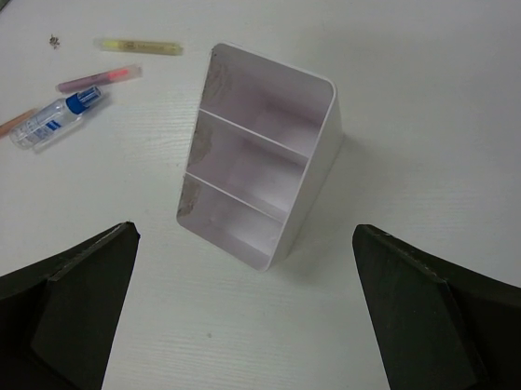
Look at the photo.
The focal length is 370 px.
Prompt: If the gripper swept sideways toward the blue cap @ <85, 99>, which of its sides, left or right, would the gripper reach first, as seen from the camera?
Response: right

Prompt: Would you need to add to the blue cap @ <85, 99>'s x-coordinate to reach the centre's x?
Response: yes

